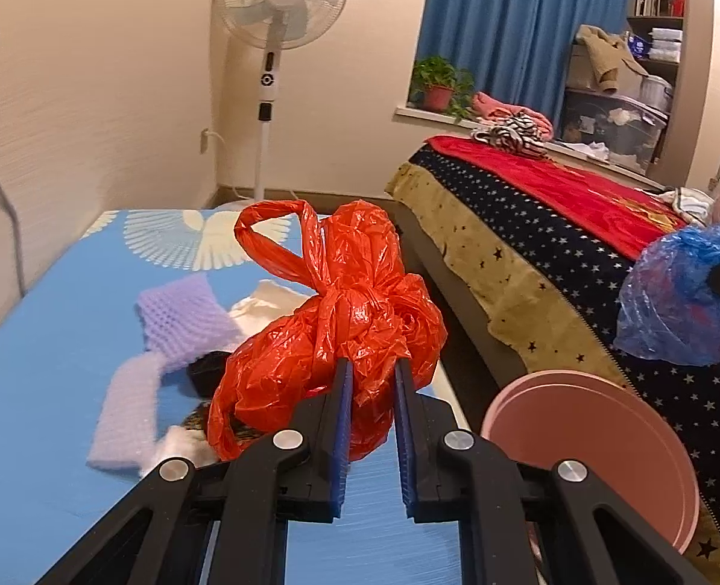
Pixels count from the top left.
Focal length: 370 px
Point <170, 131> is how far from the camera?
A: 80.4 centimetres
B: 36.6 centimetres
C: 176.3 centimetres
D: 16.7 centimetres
A: 80.4 centimetres
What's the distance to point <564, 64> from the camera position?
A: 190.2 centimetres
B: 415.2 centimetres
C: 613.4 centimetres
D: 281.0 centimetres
A: 190.2 centimetres
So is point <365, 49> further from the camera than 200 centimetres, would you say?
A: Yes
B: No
B: No
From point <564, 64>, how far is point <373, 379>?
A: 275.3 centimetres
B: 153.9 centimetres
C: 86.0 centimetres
A: 275.3 centimetres
